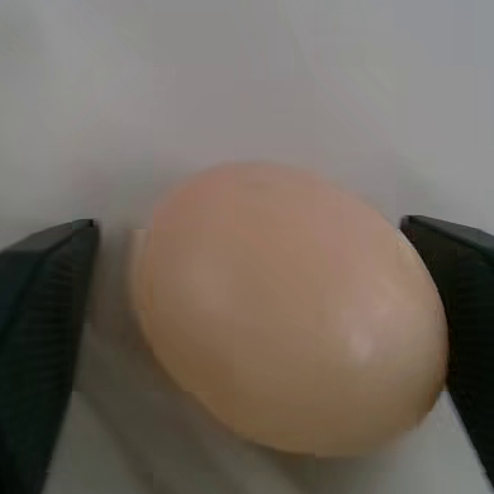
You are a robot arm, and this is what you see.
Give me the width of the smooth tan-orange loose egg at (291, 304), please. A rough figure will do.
I'd put it at 5 centimetres.
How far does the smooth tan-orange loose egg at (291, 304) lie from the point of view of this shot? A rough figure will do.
Roughly 7 centimetres.
